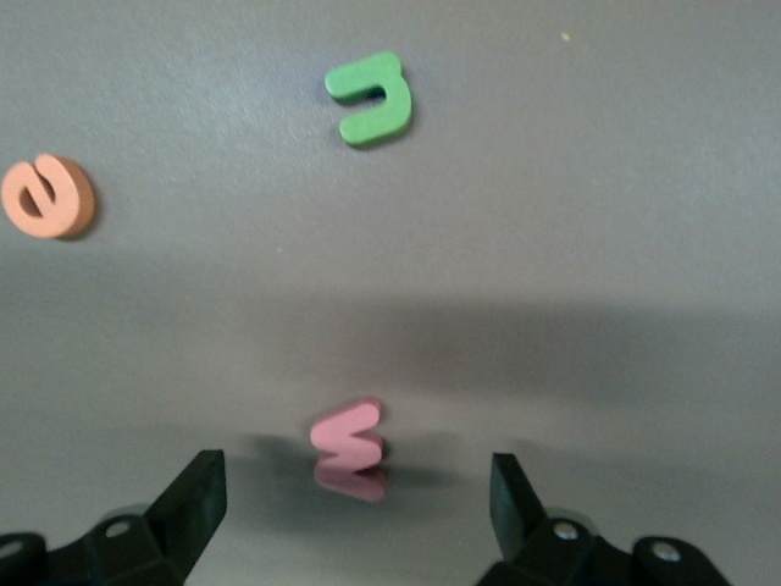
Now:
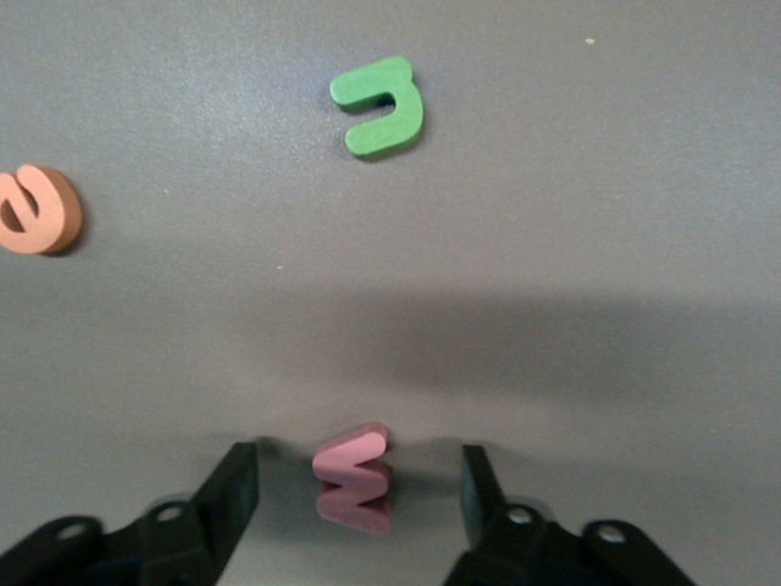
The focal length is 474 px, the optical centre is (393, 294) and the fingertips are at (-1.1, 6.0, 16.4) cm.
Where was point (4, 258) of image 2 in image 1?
[22, 242]
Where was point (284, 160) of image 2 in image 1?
[283, 149]
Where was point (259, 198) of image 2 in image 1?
[259, 185]
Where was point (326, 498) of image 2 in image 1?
[323, 466]
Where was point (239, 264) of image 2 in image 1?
[241, 247]
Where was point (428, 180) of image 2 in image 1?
[418, 166]
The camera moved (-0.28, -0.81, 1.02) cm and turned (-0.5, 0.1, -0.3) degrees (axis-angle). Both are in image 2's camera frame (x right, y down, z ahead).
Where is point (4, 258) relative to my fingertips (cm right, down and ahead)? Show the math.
Same point in image 1: (22, 242)
Lens distortion: small
Without the rotation = (22, 242) rotated by (0.5, -0.1, 0.3) degrees = (21, 236)
Disparity in y = 236 - 258 = -22 px
Pixels from centre = 236 - 294 = -58 px
Depth = (focal length * move down - pixels from centre * move ahead) / disparity = (474 * (-0.81) - (-58) * 1.02) / (-22) = (-383.94 - (-59.16)) / (-22) = -324.78 / (-22) = 14.8 cm
Right of the camera: about -12.3 cm
Down from the camera: about -1.2 cm
Offset = (right, down, depth) - fingertips = (-12.3, -1.2, 14.8) - (-1.1, 6.0, 16.4) = (-11.2, -7.2, -1.6) cm
Would closing now pinch that exact spot? no
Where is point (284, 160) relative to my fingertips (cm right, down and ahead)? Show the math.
Same point in image 1: (283, 149)
Lens distortion: small
Without the rotation = (283, 149) rotated by (0.5, -0.1, 0.3) degrees = (283, 144)
Disparity in y = 144 - 160 = -16 px
Pixels from centre = 144 - 294 = -150 px
Depth = (focal length * move down - pixels from centre * move ahead) / disparity = (474 * (-0.81) - (-150) * 1.02) / (-16) = (-383.94 - (-153)) / (-16) = -230.94 / (-16) = 14.4 cm
Right of the camera = (x - centre x) * depth / focal length = (284 - 393) * 14.4 / 474 = -3.3 cm
Down from the camera = (y - centre y) * depth / focal length = (160 - 294) * 14.4 / 474 = -4.1 cm
Offset = (right, down, depth) - fingertips = (-3.3, -4.1, 14.4) - (-1.1, 6.0, 16.4) = (-2.2, -10.1, -2.0) cm
Would closing now pinch that exact spot? no
